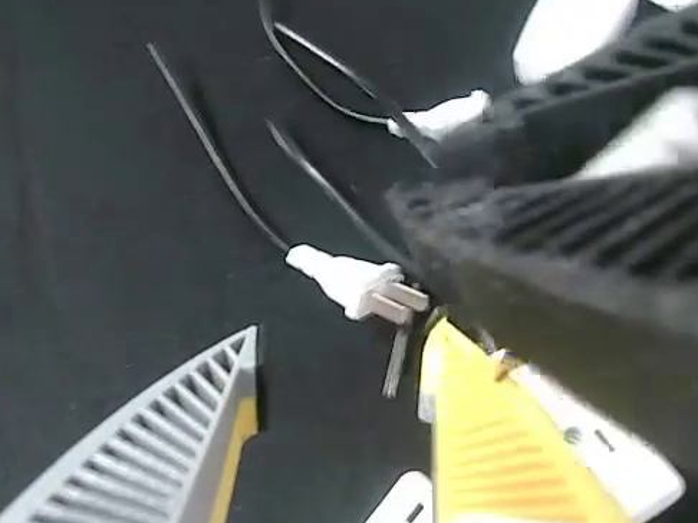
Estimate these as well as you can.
* **range to pixel (374,404):** 232 millimeters
* **dist pixel (374,404) to pixel (25,365):** 151 millimeters
* **viewer distance to pixel (23,158):** 332 millimeters
* **pixel (66,296) z distance from camera:** 284 millimeters
* **3D distance between pixel (23,158) and pixel (674,95):** 322 millimeters
* **lens-to-pixel (292,346) distance:** 249 millimeters
* **farther target (pixel (25,365), pixel (674,95)):** pixel (25,365)
* **depth reading for pixel (629,342):** 69 millimeters
